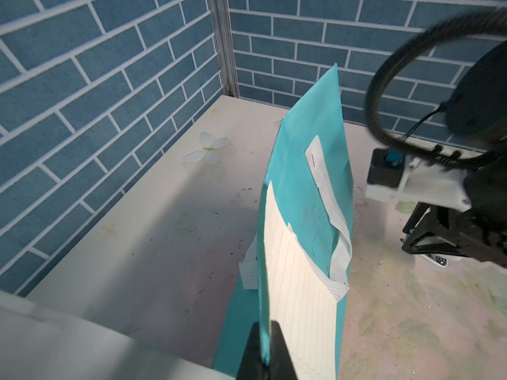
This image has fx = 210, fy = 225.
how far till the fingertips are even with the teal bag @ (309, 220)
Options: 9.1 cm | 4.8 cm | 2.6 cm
9.1 cm
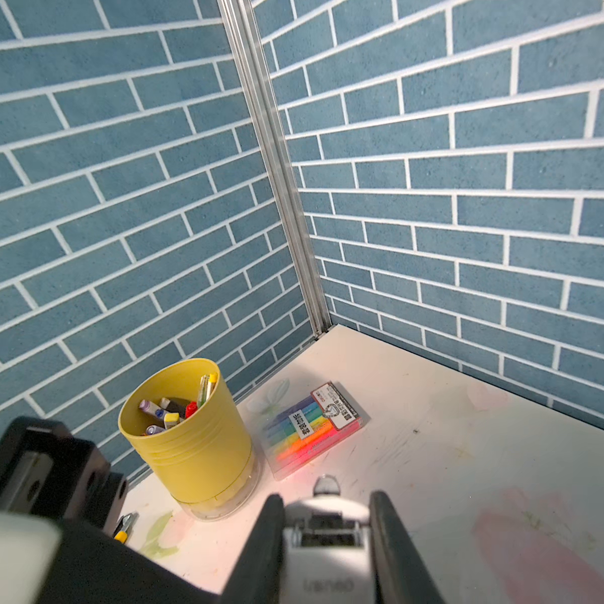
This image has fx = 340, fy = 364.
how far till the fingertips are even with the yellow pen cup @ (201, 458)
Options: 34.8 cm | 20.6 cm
20.6 cm
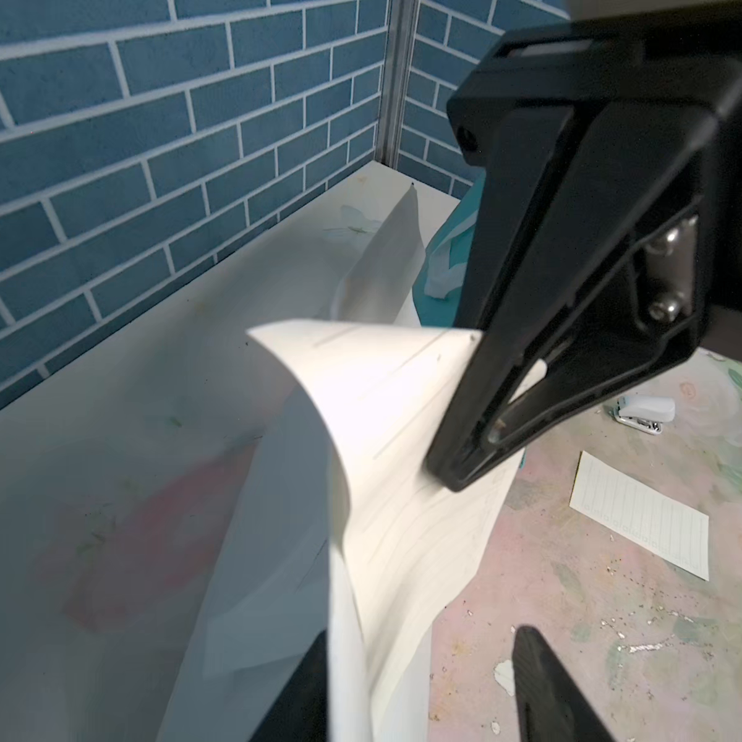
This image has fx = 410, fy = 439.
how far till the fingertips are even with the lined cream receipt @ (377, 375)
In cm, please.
0.7 cm
